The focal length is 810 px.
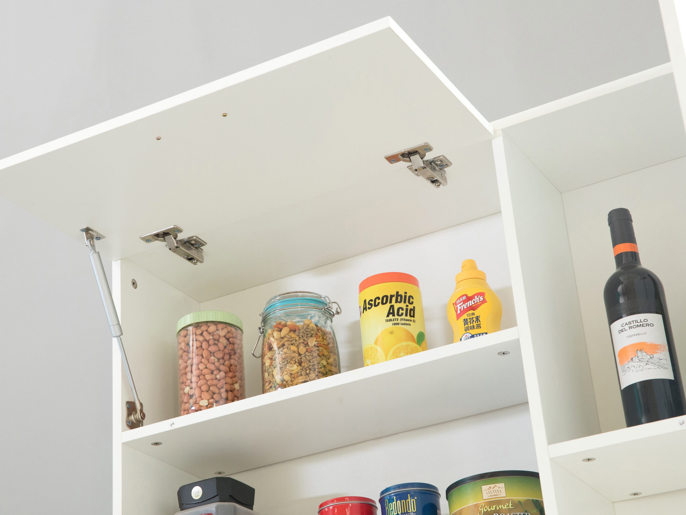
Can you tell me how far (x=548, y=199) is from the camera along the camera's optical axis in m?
1.30

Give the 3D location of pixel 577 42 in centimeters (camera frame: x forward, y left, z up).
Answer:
(158, -46, 42)

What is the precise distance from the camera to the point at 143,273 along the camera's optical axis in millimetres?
1492

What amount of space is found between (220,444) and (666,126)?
871 millimetres

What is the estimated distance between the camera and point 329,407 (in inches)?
49.6

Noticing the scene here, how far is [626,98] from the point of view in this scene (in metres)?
1.14

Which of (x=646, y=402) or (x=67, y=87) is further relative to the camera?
(x=67, y=87)

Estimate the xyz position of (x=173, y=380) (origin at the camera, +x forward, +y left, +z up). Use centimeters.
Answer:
(148, 31, -23)

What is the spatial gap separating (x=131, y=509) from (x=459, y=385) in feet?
1.81

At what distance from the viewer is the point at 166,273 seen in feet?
5.00

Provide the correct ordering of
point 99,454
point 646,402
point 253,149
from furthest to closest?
point 99,454, point 253,149, point 646,402

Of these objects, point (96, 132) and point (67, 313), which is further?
point (67, 313)

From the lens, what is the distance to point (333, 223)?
1.43 m

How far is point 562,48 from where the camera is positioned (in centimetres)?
160

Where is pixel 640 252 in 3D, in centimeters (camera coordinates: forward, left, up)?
(127, -46, 1)

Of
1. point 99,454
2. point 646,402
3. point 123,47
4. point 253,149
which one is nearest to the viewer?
point 646,402

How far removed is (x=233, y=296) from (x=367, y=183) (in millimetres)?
458

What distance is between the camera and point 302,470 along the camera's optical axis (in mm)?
1446

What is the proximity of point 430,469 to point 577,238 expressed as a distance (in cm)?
45

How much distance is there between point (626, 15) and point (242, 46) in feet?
2.99

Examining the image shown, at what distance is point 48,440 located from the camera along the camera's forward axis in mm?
1867

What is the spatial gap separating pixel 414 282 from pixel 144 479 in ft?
1.80

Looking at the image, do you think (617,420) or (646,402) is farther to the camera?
(617,420)
